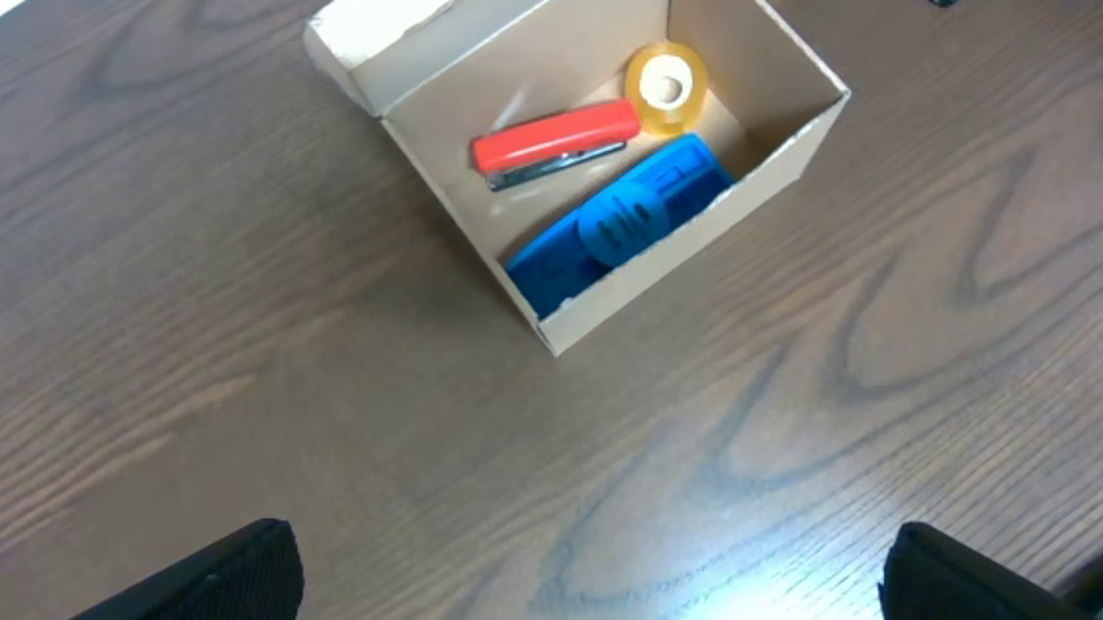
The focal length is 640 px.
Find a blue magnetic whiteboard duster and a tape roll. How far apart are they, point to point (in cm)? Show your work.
Blue magnetic whiteboard duster: pixel (669, 186), depth ≈ 37.6 cm
Tape roll: pixel (665, 79), depth ≈ 40.1 cm
Offset in the image plane ≈ 7.4 cm
Depth offset = 40.1 − 37.6 = 2.5 cm
Distance = √(offset in the image plane² + depth offset²) = √(7.4² + 2.5²) = 7.8 cm
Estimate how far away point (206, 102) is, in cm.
43.5
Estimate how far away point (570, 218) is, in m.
0.38
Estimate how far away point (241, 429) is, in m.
0.39
